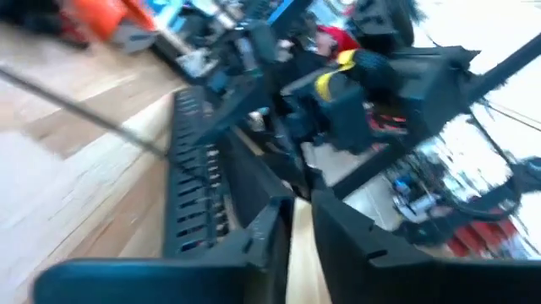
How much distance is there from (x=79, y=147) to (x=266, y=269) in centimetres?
28.4

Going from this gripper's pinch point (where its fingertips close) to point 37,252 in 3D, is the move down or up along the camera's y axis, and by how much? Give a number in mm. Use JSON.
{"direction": "down", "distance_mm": 48}

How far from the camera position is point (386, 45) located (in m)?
0.258

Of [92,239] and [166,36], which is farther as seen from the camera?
[166,36]

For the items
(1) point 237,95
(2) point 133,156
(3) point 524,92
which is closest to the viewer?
(1) point 237,95

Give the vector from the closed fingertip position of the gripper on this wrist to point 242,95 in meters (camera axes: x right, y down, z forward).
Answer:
(-0.036, -0.069, 0.123)

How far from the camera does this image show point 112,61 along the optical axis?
1.312 ft

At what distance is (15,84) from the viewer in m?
0.257

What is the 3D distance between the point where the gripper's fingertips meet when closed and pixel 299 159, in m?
0.156

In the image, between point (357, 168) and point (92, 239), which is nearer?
point (92, 239)

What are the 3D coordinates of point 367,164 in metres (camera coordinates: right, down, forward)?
(0.205, 0.022, 0.592)

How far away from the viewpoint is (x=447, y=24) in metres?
2.836

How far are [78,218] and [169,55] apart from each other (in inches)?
14.95

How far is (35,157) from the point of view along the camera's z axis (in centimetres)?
22.6

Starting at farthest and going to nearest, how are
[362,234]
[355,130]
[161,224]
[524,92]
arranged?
[524,92], [161,224], [355,130], [362,234]

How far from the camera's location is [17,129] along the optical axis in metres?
0.230

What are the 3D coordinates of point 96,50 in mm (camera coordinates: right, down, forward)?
(-252, -149, 388)

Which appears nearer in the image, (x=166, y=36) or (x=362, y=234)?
(x=362, y=234)

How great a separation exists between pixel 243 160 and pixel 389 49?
17.4cm

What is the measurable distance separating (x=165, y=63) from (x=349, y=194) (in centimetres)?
47.3

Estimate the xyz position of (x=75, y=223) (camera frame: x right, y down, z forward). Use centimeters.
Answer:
(-15.6, 5.5, 21.5)

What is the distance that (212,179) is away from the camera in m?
0.289

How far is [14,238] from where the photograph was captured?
7.14 inches

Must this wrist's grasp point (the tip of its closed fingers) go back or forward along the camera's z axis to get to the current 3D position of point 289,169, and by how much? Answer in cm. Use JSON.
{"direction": "forward", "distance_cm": 14.4}

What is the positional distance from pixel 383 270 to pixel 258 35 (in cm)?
20.7

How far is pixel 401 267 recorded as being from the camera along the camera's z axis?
4.5 centimetres

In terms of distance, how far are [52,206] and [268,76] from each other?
19.9cm
